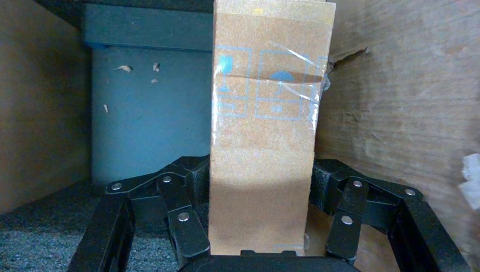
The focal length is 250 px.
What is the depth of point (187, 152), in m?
0.299
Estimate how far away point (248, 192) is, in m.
0.123
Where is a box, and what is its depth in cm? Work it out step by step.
Pixel: (266, 141)
Edges: (212, 125), (315, 128)
Apparent size = sqrt((315 - 212)^2 + (128 - 125)^2) = 103 px
Actual size ≈ 5.0 cm
Depth = focal length * actual size / apparent size = 250 * 5.0 / 103 = 12.1 cm
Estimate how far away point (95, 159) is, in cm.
29.2
